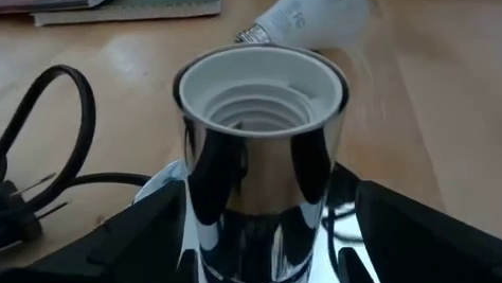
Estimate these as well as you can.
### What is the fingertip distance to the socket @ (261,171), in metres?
roughly 0.033 m

